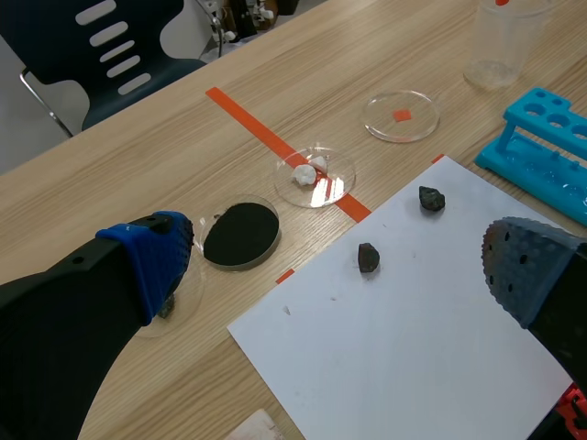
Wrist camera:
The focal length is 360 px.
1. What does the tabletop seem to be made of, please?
The tabletop seems to be made of light-coloured wood or a wood-look laminate.
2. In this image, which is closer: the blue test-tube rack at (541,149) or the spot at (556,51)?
blue test-tube rack at (541,149)
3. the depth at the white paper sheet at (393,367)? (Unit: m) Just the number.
0.285
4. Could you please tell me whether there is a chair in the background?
Yes, there is.
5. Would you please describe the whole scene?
A gripper with blue-padded fingers is held over a light wood-grain table where a white sheet of paper carries two dark, rock-like pieces. Around the paper are shallow clear dishes, one holding whitish lumps, along with a round dark disc, strips of orange-red tape, a clear cup and a blue rack with holes. A dark chair with slots in its back stands beyond the table.
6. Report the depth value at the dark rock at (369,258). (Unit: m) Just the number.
0.324
